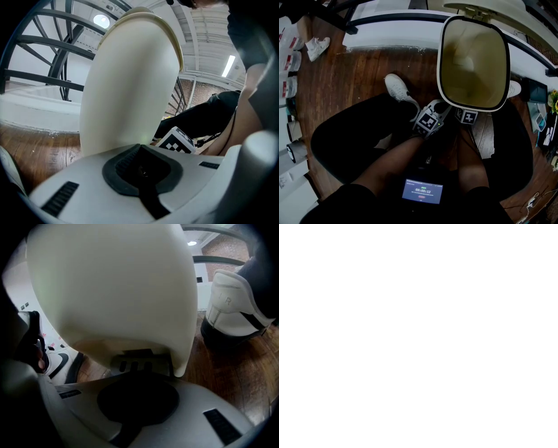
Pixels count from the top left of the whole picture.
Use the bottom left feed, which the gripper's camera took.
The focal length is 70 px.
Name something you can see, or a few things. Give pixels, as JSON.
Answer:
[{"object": "grey slotted pedal", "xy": [140, 361]}]

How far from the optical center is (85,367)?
276 millimetres

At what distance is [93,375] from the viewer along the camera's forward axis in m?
0.232

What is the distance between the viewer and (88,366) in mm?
274

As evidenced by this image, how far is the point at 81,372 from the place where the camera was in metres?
0.260

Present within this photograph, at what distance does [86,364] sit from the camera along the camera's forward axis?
289mm

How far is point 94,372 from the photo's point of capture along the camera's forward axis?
242 millimetres

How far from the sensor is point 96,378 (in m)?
0.221
